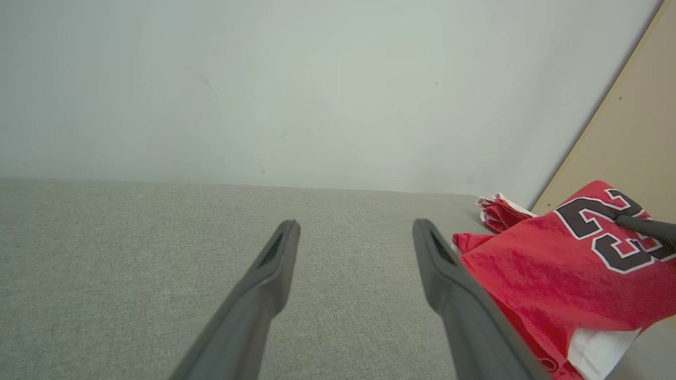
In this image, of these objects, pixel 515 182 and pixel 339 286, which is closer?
pixel 339 286

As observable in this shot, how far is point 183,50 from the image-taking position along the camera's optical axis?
1.560 feet

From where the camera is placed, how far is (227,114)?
1.833 ft

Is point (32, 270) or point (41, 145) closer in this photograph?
point (32, 270)

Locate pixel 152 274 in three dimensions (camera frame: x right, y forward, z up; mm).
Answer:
(-133, 206, -60)

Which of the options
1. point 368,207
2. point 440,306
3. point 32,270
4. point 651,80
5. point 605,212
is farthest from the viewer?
point 651,80

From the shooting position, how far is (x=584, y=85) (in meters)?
0.998

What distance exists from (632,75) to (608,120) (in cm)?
16.0

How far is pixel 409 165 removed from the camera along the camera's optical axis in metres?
0.842

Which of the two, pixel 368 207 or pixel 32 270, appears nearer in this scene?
pixel 32 270

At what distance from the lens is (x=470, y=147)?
90.8 centimetres

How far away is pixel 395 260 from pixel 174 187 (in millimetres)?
262

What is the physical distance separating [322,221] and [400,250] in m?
0.094

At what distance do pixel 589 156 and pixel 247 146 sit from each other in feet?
3.908

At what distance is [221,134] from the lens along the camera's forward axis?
22.65 inches

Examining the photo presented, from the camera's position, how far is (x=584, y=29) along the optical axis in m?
0.840

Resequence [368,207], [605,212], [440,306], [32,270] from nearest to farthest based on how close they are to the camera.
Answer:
[440,306] → [32,270] → [605,212] → [368,207]

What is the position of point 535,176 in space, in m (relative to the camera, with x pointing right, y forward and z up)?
(0.851, 1.181, 0.057)

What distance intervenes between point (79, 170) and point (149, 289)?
46.4 centimetres

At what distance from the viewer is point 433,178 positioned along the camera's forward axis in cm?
91.6

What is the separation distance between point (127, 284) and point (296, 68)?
1.604ft

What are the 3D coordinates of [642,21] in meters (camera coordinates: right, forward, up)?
(1.123, 0.929, 0.624)

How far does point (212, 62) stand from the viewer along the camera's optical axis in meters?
0.502
